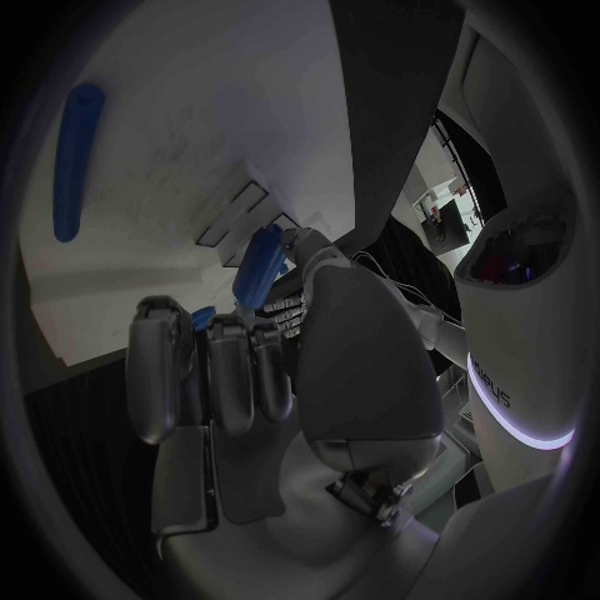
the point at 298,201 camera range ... 146 millimeters
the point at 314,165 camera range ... 112 millimeters
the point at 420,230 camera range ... 1208 millimeters
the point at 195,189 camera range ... 79 millimeters
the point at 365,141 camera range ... 108 millimeters
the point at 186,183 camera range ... 71 millimeters
